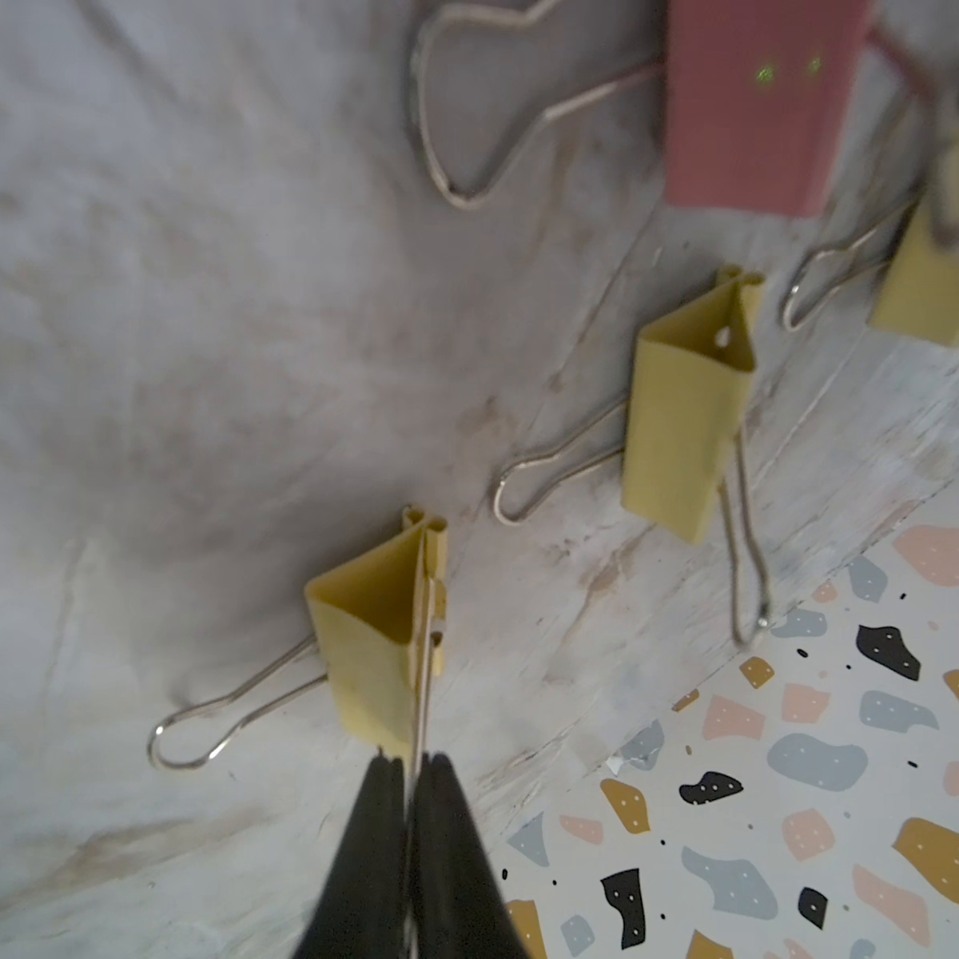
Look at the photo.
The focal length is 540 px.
Could you work out the full three-part move from my fingertips to the pink clip located at (750, 107)?
Answer:
1.6 inches right, 3.8 inches up, 0.6 inches forward
Could you work out the full three-part move from my fingertips to the yellow clip located at (368, 647)?
Answer:
0.3 inches left, 0.8 inches up, 0.4 inches forward
